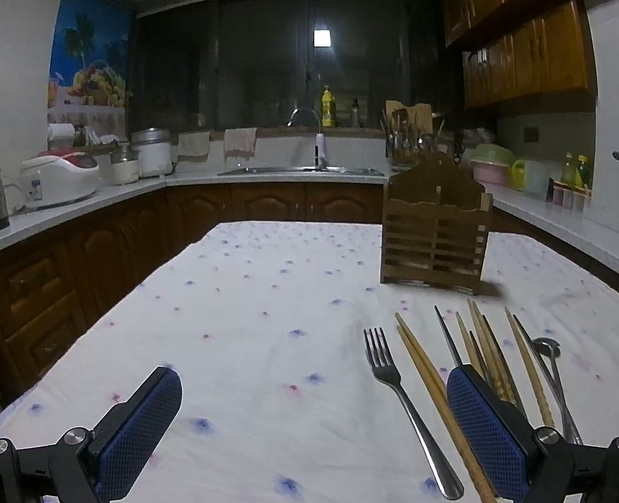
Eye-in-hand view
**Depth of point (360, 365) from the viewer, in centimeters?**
26 centimeters

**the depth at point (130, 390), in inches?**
9 inches

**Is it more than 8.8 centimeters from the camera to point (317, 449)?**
Yes

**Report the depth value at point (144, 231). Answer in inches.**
53 inches

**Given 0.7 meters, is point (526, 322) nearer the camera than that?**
Yes

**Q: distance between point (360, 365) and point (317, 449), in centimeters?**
10 centimeters

